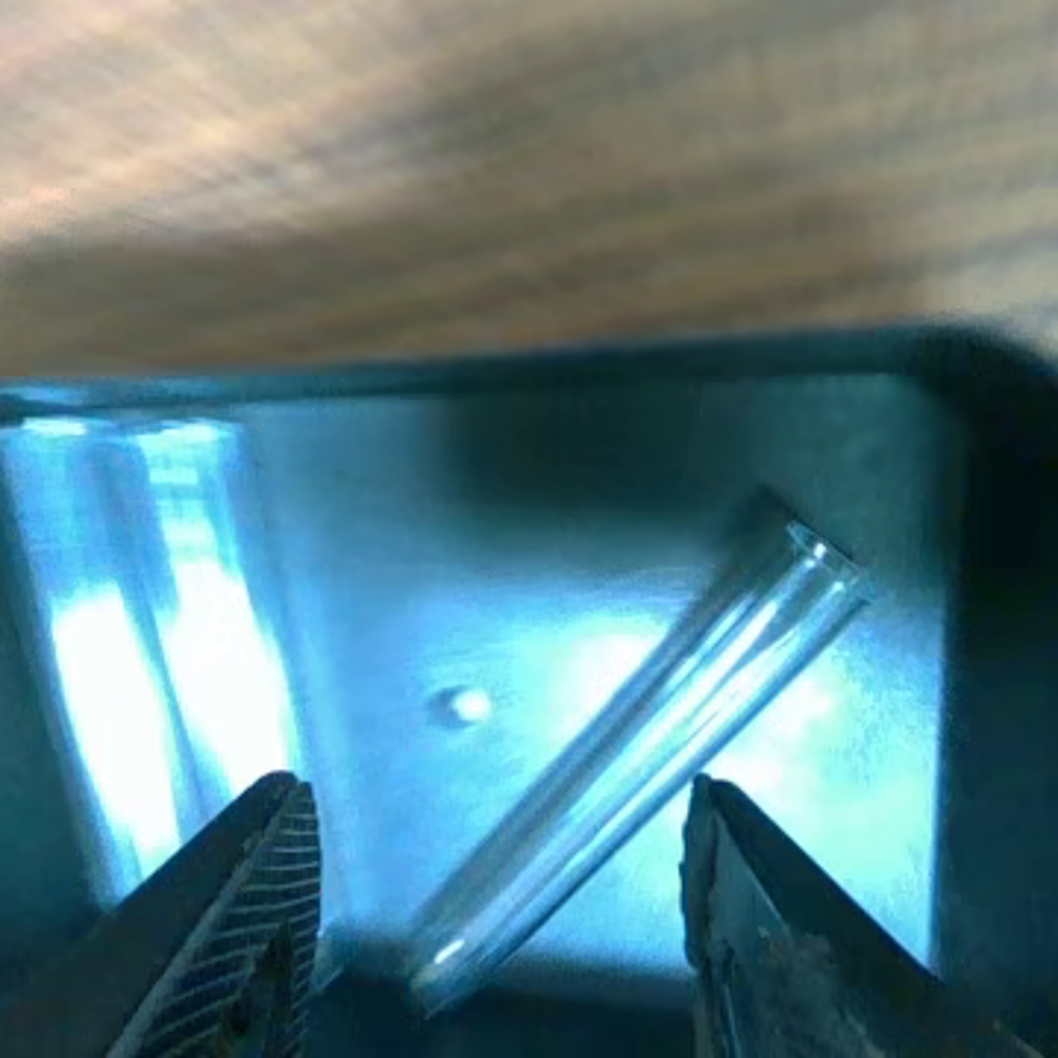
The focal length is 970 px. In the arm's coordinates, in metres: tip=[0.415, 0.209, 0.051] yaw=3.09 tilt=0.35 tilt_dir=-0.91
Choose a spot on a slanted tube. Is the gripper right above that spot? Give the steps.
Slanted tube: at (653, 730)
Where the gripper would land: (597, 627)
Gap right in the picture ≈ 0.011 m
Gap up in the picture ≈ -0.017 m
Picture right, in the arm's axes = (cos(yaw), sin(yaw)) = (cos(3.09), sin(3.09)) = (-0.999, 0.052)
Picture up, in the arm's axes = (-sin(yaw), cos(yaw)) = (-0.052, -0.999)
Move = gap right × picture right + gap up × picture up = 0.011 × (-0.999, 0.052) + (-0.017) × (-0.052, -0.999) = (-0.010, 0.018) m
Target = tip + move = (0.415, 0.209) + (-0.010, 0.018) = (0.405, 0.227) m
Distance to move = √((-0.010)² + 0.018²) = 0.021 m
Lined up (within 0.02 m)? 0.021 ≥ 0.02, so no
